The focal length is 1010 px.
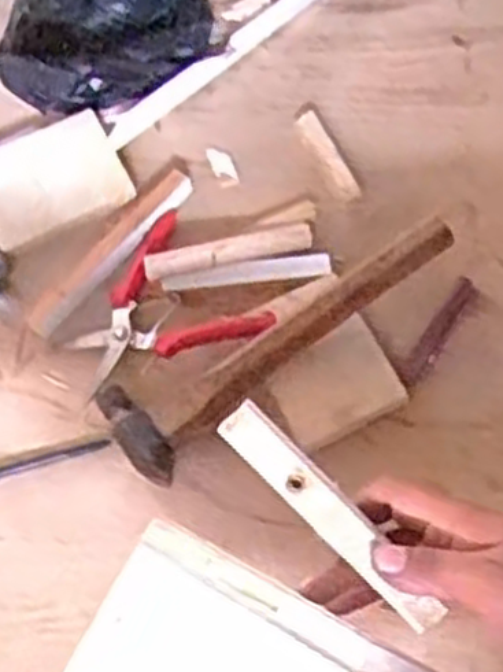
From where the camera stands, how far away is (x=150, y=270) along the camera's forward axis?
2.681ft

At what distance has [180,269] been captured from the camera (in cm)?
81.9

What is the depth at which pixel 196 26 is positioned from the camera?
93.2cm

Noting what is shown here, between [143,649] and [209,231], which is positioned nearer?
[143,649]

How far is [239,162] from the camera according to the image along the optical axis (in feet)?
2.946

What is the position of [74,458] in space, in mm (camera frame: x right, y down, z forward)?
(-134, 93, 784)

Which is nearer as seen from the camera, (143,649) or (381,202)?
(143,649)

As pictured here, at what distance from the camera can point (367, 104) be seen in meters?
0.909

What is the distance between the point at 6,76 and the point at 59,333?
235 mm

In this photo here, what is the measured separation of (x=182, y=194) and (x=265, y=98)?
13.1 cm

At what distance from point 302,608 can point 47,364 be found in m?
0.387

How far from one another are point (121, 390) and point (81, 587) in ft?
0.483

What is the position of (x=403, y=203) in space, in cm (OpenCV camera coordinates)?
(13.1, -11.4, 85.8)

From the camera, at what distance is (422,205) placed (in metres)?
0.856

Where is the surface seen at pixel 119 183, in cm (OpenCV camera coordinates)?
(-11.3, -13.2, 87.5)

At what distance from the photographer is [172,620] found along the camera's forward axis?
53.0cm

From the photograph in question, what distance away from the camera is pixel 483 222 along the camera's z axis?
33.06 inches

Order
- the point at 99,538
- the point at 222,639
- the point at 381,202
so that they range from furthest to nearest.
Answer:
the point at 381,202 > the point at 99,538 > the point at 222,639

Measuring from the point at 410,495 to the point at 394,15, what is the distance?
58.5 centimetres

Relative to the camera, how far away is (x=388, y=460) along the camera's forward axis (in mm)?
768

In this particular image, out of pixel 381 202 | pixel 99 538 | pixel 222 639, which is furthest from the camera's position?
pixel 381 202

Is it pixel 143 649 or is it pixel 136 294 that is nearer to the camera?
pixel 143 649

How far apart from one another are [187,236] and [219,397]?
17.4 cm
